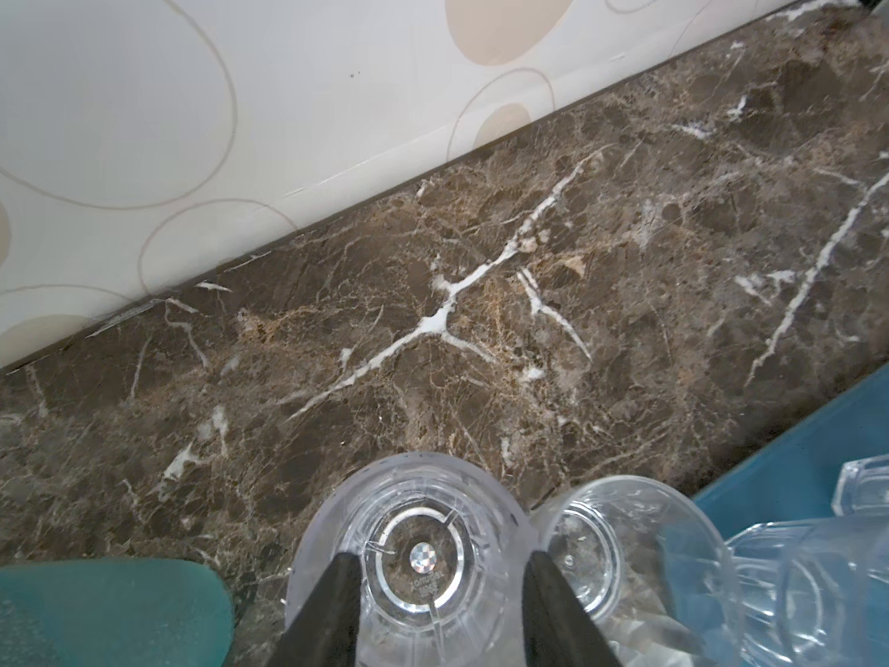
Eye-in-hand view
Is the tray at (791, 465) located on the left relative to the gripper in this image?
no
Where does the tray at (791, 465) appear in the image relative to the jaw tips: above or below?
In the image, the tray at (791, 465) is above the jaw tips.
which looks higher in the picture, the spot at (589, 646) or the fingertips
In the picture, the fingertips appear higher than the spot at (589, 646).
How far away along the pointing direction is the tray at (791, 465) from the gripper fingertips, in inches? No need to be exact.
In the pointing direction, the distance still to close between the jaws and the tray at (791, 465) is 5 in.
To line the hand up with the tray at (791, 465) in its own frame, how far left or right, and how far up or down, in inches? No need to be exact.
The sideways and vertical offset from the gripper's axis to the tray at (791, 465) is 8 in to the right and 3 in down.
